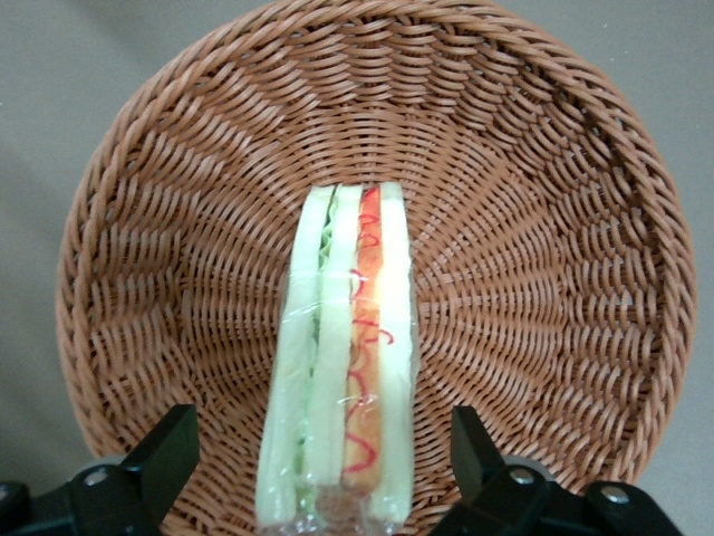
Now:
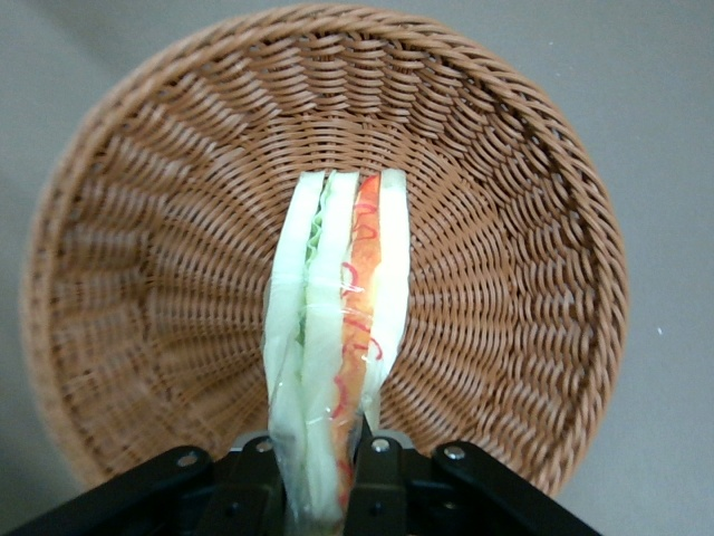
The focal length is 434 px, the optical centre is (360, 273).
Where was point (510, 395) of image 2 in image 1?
[559, 401]
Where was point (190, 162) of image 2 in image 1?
[225, 157]
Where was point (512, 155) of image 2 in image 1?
[568, 147]
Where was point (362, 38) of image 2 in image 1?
[411, 22]
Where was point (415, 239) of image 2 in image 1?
[462, 237]
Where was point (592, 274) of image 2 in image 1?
[656, 274]
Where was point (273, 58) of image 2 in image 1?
[315, 46]
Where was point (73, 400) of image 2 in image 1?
[110, 407]
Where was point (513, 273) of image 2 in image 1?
[563, 272]
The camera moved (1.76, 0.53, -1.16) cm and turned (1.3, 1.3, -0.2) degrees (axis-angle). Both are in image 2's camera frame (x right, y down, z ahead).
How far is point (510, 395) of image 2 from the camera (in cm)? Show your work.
Match in image 1: (559, 401)
Lens distortion: small
With the camera's turn undone = (559, 401) rotated by (-1.3, -1.3, 0.2) degrees = (548, 411)
Disparity in x = 548 - 510 = 38 px
Pixels from centre = 548 - 360 = 188 px
Depth = (focal length · move right - pixels from centre · move ahead) / disparity = (434 · 1.76 - 188 · (-1.16)) / 38 = (763.84 - (-218.08)) / 38 = 981.92 / 38 = 25.8 cm
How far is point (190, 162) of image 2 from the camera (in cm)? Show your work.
Match in image 1: (225, 157)
Lens distortion: small
With the camera's turn undone = (225, 157) rotated by (-1.3, -1.3, 0.2) degrees = (215, 166)
Disparity in x = 215 - 190 = 25 px
Pixels from centre = 215 - 360 = -145 px
Depth = (focal length · move right - pixels from centre · move ahead) / disparity = (434 · 1.76 - (-145) · (-1.16)) / 25 = (763.84 - 168.2) / 25 = 595.64 / 25 = 23.8 cm
